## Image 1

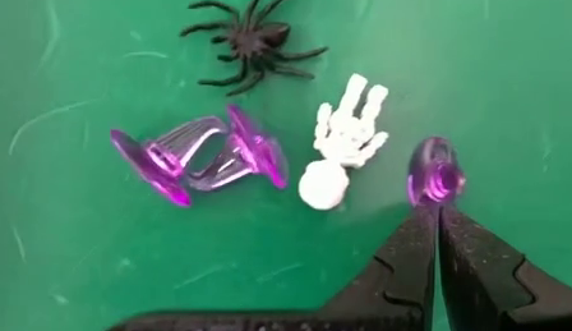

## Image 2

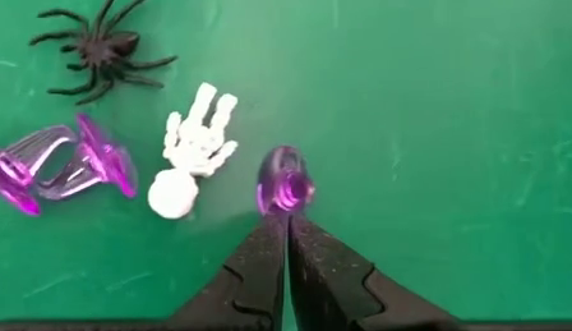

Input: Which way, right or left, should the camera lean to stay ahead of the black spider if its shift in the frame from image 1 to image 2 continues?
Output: left
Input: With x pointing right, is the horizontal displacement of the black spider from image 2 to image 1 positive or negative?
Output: positive
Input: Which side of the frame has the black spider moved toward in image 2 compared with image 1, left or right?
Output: left
